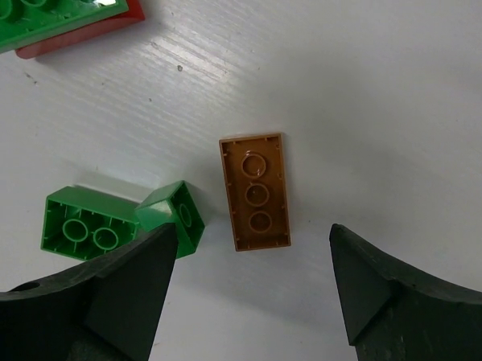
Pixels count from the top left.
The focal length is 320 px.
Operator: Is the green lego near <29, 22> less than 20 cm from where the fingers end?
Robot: yep
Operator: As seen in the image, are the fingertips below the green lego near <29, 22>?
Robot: yep
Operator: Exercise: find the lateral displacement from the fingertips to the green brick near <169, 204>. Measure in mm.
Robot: 40 mm left
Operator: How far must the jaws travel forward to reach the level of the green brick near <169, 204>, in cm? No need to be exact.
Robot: approx. 1 cm
